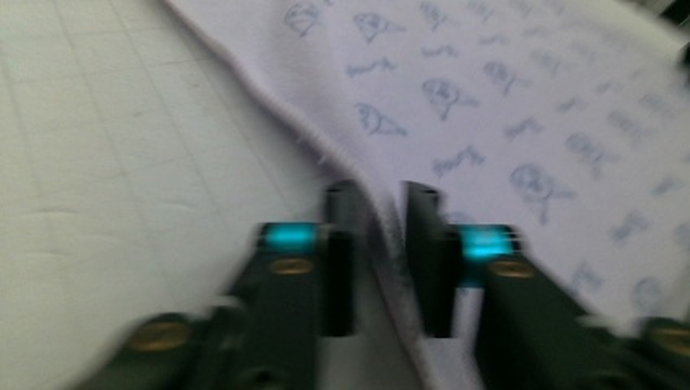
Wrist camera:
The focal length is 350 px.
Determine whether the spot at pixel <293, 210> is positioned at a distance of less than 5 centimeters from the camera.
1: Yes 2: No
2
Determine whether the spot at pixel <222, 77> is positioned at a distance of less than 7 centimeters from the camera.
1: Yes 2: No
2
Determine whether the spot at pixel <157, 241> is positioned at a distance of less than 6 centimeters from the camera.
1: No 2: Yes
1
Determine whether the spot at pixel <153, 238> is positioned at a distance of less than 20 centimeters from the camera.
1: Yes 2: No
1
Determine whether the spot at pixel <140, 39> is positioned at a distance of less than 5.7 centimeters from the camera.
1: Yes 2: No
2
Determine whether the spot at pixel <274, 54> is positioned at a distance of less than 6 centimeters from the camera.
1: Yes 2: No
2
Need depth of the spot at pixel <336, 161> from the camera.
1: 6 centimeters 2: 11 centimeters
2
